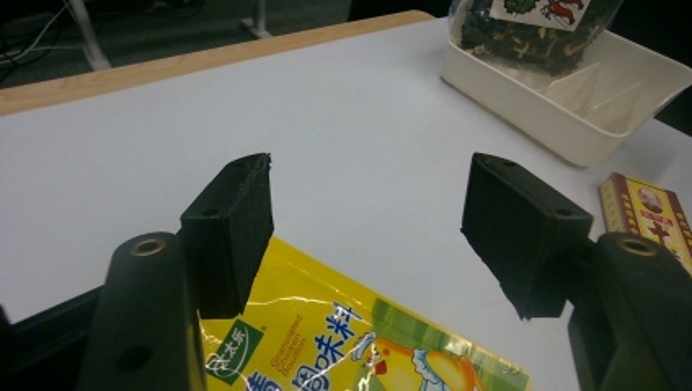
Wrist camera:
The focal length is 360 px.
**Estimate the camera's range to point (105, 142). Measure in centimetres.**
29.4 cm or so.

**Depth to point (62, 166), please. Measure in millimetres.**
Estimated at 269 mm.

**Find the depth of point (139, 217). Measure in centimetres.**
The camera is 25.1 cm from point (139, 217).

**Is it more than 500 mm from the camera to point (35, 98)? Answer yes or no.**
No.

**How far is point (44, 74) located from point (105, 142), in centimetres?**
Roughly 153.2 cm.

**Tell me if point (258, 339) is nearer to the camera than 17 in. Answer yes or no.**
Yes.

